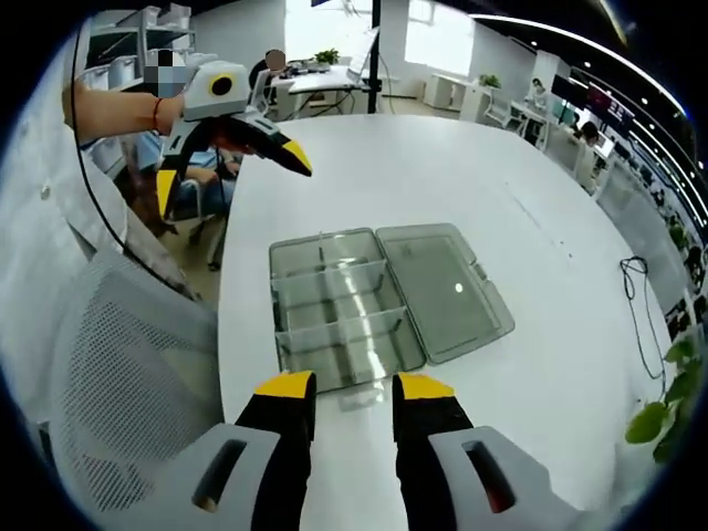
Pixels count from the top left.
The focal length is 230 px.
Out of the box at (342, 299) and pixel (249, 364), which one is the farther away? My answer is the box at (342, 299).
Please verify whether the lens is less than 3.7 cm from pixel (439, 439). no
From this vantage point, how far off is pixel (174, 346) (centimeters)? That's 17.1 cm.
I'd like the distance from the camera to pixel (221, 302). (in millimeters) It's about 244 mm away.
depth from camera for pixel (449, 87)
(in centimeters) The camera is 314.0 cm from pixel (449, 87).
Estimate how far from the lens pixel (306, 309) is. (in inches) Depth: 9.6 in.
